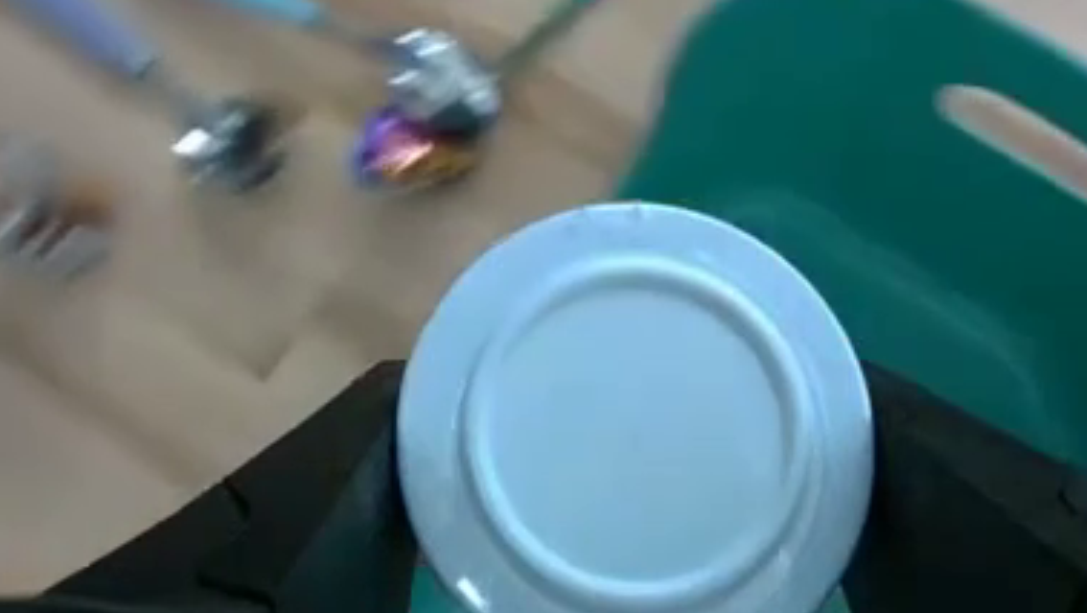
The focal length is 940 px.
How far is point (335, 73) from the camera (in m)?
0.342
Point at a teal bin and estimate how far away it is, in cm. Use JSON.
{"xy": [1082, 269], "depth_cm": 26.4}
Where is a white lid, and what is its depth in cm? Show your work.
Position in the image: (636, 456)
Edge pixels: (471, 610), (801, 280)
Size in pixels = √((801 − 471)² + (610 − 280)²) = 467 px
True size ≈ 4.3 cm
Distance from the camera = focal length × true size / size in pixels = 940 × 4.3 / 467 = 8.7 cm
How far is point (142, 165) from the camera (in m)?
0.337
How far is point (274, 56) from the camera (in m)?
0.344
